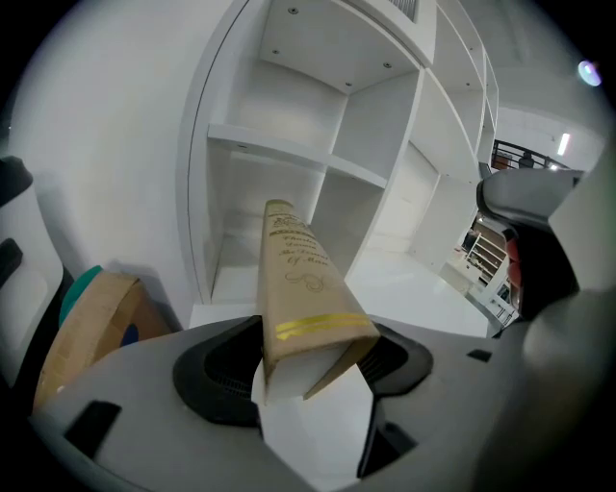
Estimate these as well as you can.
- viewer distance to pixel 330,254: 35 centimetres.
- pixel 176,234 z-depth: 34 centimetres.
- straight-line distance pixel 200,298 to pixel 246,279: 9 centimetres.
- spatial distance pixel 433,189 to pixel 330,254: 79 centimetres.
